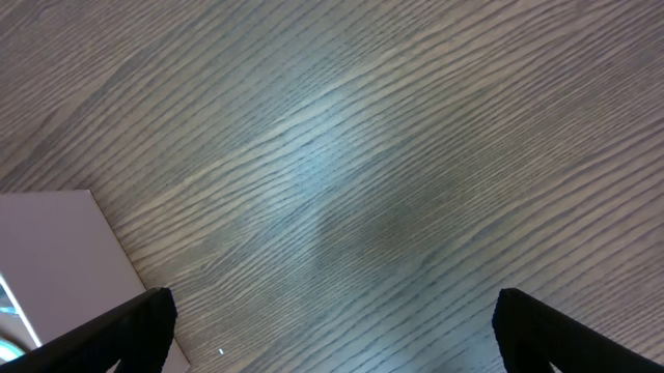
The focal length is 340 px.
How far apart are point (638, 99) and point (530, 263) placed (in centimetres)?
16.0

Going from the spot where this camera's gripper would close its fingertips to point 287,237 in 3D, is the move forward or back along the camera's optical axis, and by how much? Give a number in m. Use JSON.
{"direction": "forward", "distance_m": 0.200}

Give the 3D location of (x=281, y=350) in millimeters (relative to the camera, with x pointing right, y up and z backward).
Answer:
(-42, -147, -297)

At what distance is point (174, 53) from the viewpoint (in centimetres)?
29.8

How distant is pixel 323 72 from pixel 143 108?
0.165 metres

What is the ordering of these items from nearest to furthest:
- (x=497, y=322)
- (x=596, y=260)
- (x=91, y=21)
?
(x=497, y=322), (x=596, y=260), (x=91, y=21)

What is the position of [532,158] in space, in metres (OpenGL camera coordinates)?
(0.170, 0.023, -0.280)

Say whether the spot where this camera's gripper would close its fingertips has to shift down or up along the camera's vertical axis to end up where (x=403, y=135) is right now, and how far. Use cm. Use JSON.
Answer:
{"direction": "up", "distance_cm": 7.7}

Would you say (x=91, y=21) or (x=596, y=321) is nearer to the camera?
(x=596, y=321)

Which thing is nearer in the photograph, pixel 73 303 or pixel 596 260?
pixel 73 303

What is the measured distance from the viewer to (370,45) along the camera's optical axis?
11.29 inches

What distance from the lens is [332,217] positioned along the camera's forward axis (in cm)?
29.2

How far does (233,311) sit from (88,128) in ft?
0.697

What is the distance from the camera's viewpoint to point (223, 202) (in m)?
0.298

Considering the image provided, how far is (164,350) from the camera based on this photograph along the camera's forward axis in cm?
9.1

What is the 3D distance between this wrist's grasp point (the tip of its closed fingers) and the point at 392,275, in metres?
0.207

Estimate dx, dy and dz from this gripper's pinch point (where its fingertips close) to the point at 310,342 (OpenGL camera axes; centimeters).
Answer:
(-1.6, -10.4, -20.1)

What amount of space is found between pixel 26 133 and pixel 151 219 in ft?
0.473

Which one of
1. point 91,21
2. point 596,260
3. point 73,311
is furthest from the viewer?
point 91,21

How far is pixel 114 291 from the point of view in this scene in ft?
0.885

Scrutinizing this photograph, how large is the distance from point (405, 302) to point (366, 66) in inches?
8.06

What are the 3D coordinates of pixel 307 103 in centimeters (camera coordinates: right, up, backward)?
(-1.8, 7.1, -29.1)

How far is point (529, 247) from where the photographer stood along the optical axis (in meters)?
0.281

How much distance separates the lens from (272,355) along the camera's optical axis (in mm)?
298

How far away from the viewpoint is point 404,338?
0.290 metres

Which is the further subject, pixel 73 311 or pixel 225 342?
pixel 225 342

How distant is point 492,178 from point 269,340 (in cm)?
23.9
